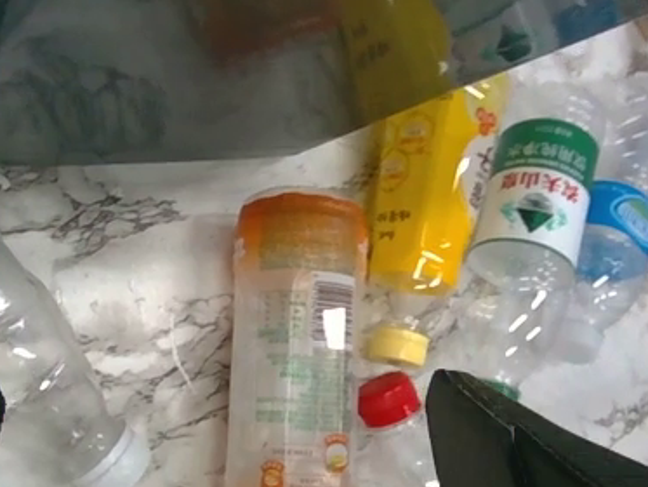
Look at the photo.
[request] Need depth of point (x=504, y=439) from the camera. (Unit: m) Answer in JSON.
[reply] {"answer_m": 0.111}
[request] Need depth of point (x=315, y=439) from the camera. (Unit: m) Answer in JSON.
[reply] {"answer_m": 0.324}
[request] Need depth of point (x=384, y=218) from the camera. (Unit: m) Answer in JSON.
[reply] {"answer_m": 0.427}
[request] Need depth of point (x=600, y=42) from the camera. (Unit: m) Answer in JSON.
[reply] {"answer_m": 0.649}
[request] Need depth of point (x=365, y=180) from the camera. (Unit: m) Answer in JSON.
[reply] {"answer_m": 0.459}
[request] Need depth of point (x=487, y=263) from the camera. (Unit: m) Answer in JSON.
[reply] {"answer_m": 0.477}
